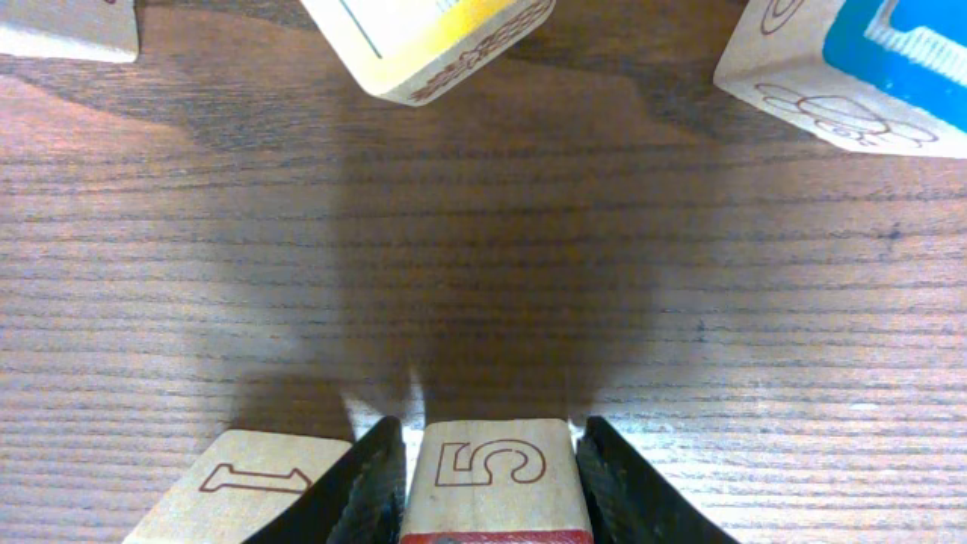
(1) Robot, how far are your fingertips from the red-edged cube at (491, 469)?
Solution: 1.5 centimetres
